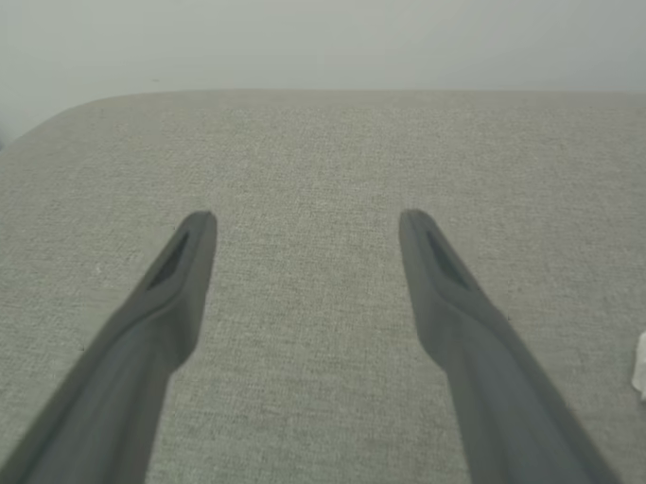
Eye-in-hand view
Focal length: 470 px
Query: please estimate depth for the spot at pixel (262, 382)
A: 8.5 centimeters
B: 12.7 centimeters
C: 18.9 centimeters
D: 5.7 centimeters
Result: C
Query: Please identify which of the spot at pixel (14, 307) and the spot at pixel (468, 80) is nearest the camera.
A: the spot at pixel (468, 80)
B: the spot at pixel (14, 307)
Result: B
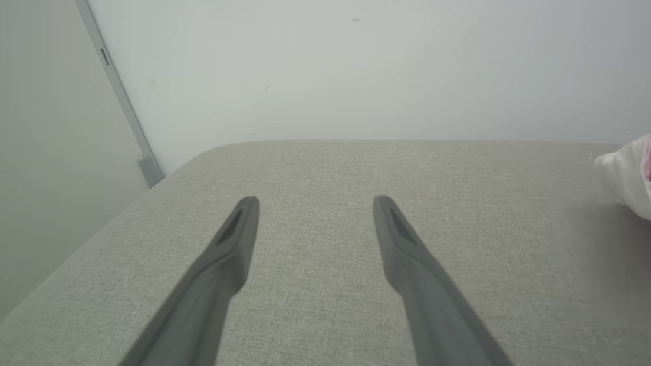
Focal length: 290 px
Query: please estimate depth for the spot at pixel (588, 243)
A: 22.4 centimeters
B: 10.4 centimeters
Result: A
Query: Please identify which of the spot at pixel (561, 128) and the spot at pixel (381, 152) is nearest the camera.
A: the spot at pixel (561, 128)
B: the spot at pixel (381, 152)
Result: B
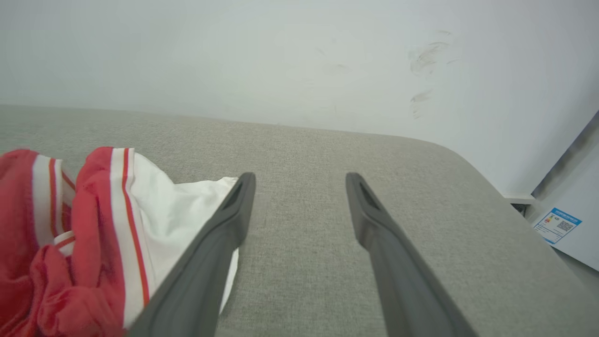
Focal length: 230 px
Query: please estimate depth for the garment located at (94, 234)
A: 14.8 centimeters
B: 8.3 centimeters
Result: A
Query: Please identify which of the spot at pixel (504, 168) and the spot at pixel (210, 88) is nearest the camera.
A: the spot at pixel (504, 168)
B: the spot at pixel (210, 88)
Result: B
